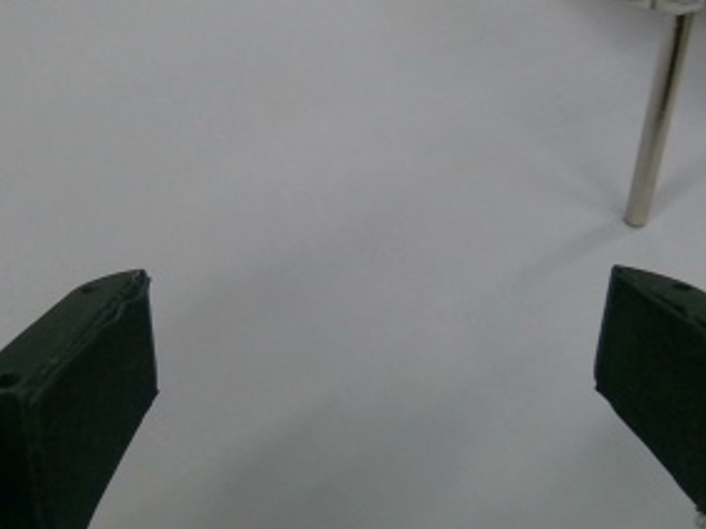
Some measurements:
1. Looking at this photo, what's the depth of the spot at pixel 552,335?
Options: 14.2cm | 9.7cm
14.2cm
2. quick q: the spot at pixel 422,190 under 14cm from the cam?
Options: No | Yes
No
3. How far is the spot at pixel 422,190 located from the spot at pixel 111,28?
Options: 19.7cm | 9.8cm
19.7cm
4. How far into the scene is the spot at pixel 145,123, counting from the camera?
Options: 21.4cm | 78.8cm | 11.2cm | 41.1cm
21.4cm
5. what is distance between the spot at pixel 552,335 and the spot at pixel 145,123
Options: 36.5cm | 17.1cm
17.1cm
6. How far is the spot at pixel 315,520 located from the spot at pixel 442,358?
Options: 5.0cm | 3.1cm
5.0cm
